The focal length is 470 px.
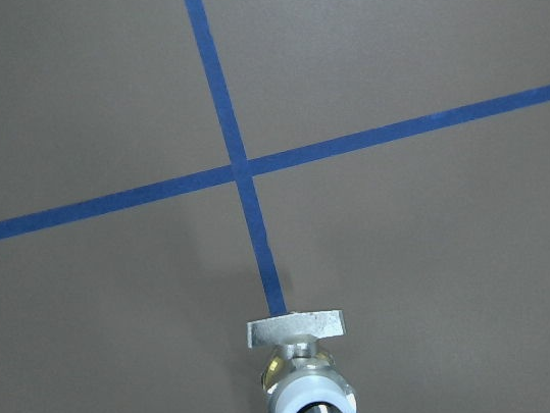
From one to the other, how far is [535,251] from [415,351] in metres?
0.099

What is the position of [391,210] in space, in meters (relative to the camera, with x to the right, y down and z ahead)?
(0.071, 0.003, 0.286)

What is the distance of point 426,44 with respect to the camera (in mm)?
291

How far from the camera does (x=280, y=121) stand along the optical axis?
0.932 feet

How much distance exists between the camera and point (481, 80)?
0.292 meters

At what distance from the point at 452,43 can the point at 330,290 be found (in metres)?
0.171

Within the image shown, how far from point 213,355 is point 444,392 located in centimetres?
14.3

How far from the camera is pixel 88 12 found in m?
0.280

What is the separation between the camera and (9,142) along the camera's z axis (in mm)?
275

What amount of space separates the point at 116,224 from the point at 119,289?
37 mm

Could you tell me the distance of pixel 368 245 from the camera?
0.933 ft

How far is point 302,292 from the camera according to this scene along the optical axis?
0.922 feet

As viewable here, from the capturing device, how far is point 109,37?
280 millimetres

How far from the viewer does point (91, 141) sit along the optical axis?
0.909 feet

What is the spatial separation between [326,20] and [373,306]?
0.176 meters

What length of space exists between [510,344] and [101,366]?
24.8 centimetres

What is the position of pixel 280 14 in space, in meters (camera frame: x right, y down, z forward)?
(0.003, -0.115, 0.287)

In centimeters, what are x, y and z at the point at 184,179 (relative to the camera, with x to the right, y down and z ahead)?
(-5.3, -1.5, 28.0)

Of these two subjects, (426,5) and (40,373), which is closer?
(40,373)
